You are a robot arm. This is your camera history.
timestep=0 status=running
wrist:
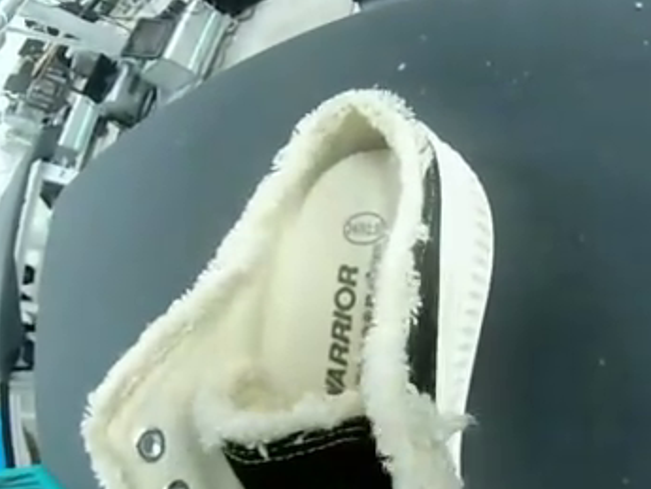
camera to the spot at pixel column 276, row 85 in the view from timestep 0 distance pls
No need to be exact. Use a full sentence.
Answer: From the look of it, the spot at pixel column 276, row 85 in the view from timestep 0 is 0.24 m from the camera.
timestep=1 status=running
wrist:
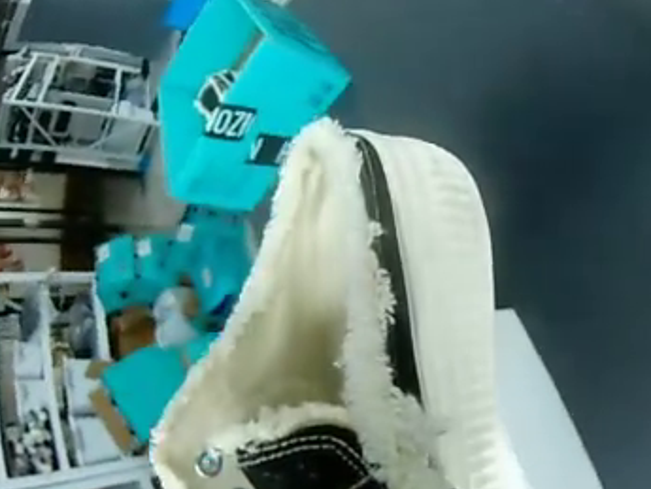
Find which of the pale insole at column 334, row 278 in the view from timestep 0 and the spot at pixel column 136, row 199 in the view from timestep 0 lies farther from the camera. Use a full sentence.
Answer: For the pale insole at column 334, row 278 in the view from timestep 0 versus the spot at pixel column 136, row 199 in the view from timestep 0, the deeper object is the spot at pixel column 136, row 199 in the view from timestep 0.
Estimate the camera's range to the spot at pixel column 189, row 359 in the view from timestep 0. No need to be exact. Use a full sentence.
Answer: Relative to the camera, the spot at pixel column 189, row 359 in the view from timestep 0 sits at a depth of 0.10 m.
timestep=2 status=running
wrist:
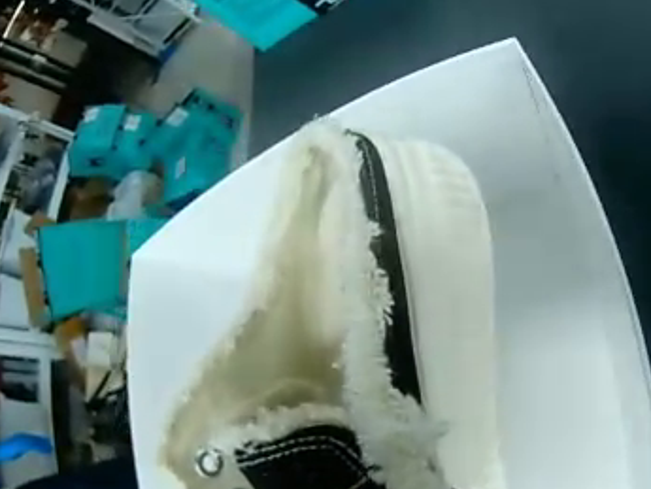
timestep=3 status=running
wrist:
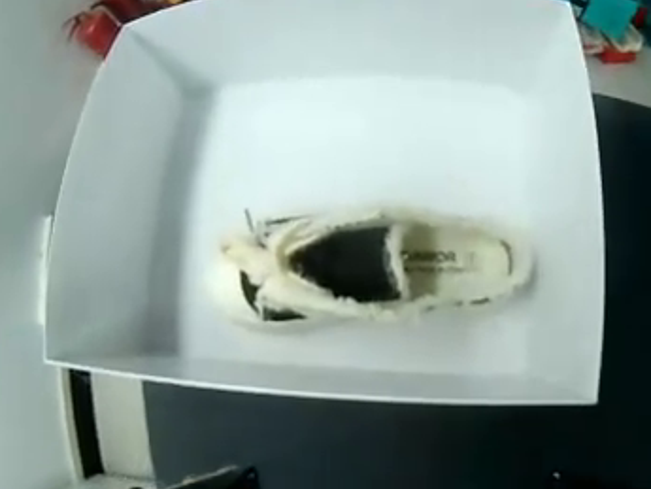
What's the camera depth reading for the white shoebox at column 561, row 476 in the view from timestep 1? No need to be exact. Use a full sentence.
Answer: The camera depth at the white shoebox at column 561, row 476 in the view from timestep 1 is 0.21 m.
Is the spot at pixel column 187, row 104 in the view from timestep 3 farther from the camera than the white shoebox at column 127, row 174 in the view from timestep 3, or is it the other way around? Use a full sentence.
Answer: Comparing the white shoebox at column 127, row 174 in the view from timestep 3 and the spot at pixel column 187, row 104 in the view from timestep 3, the more distant object is the spot at pixel column 187, row 104 in the view from timestep 3.
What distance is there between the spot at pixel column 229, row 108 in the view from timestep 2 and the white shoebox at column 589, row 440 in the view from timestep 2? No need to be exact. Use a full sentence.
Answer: Measured point to point, the spot at pixel column 229, row 108 in the view from timestep 2 and the white shoebox at column 589, row 440 in the view from timestep 2 are 2.08 m apart.
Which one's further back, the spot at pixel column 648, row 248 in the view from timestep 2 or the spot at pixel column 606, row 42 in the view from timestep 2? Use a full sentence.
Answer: Between the spot at pixel column 648, row 248 in the view from timestep 2 and the spot at pixel column 606, row 42 in the view from timestep 2, the greater distance from the camera belongs to the spot at pixel column 606, row 42 in the view from timestep 2.
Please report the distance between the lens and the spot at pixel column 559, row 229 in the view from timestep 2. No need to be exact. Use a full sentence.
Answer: The distance from the camera to the spot at pixel column 559, row 229 in the view from timestep 2 comes out to 0.24 m.
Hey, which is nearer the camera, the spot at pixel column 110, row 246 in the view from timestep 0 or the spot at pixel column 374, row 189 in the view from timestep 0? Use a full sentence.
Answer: Measured from the camera, the closer of the spot at pixel column 110, row 246 in the view from timestep 0 and the spot at pixel column 374, row 189 in the view from timestep 0 is the spot at pixel column 374, row 189 in the view from timestep 0.
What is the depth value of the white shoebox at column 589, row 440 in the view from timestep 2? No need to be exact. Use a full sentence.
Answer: Seen from the camera, the white shoebox at column 589, row 440 in the view from timestep 2 lies at a depth of 0.18 m.
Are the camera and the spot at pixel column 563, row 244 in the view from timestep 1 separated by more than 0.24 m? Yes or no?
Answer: Yes.
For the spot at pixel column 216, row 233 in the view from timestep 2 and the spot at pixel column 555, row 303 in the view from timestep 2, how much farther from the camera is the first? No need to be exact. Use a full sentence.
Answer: The spot at pixel column 216, row 233 in the view from timestep 2 is more remote from the camera than the spot at pixel column 555, row 303 in the view from timestep 2 by 0.05 m.
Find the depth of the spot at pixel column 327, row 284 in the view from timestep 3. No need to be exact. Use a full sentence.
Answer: The z-distance from the camera to the spot at pixel column 327, row 284 in the view from timestep 3 is 0.29 m.
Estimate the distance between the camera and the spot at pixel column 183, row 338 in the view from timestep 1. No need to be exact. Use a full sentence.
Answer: The distance from the camera to the spot at pixel column 183, row 338 in the view from timestep 1 comes out to 1.72 m.
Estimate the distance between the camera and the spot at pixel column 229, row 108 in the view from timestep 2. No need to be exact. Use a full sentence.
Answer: Relative to the camera, the spot at pixel column 229, row 108 in the view from timestep 2 sits at a depth of 1.97 m.
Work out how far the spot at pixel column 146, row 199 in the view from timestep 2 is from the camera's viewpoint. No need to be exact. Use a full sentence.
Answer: The range from the camera to the spot at pixel column 146, row 199 in the view from timestep 2 is 1.73 m.
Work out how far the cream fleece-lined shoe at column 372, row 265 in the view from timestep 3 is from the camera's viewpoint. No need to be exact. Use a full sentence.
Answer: From where the picture was taken, the cream fleece-lined shoe at column 372, row 265 in the view from timestep 3 is about 0.28 m away.
